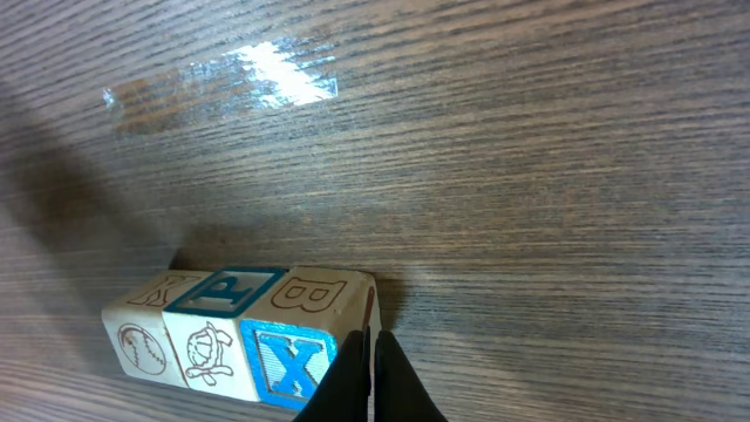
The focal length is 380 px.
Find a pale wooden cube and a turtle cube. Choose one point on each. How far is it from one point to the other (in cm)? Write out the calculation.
Pale wooden cube: at (131, 315), depth ~ 11.8 cm
Turtle cube: at (202, 315), depth ~ 10.8 cm
Difference across the image ~ 2.7 cm
Depth difference = 11.8 - 10.8 = 1.0 cm
Distance = sqrt(difference across the image**2 + depth difference**2) = sqrt(2.7**2 + 1.0**2) = 2.9 cm
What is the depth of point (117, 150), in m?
0.14
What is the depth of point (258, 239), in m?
0.13
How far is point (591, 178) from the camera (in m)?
0.09
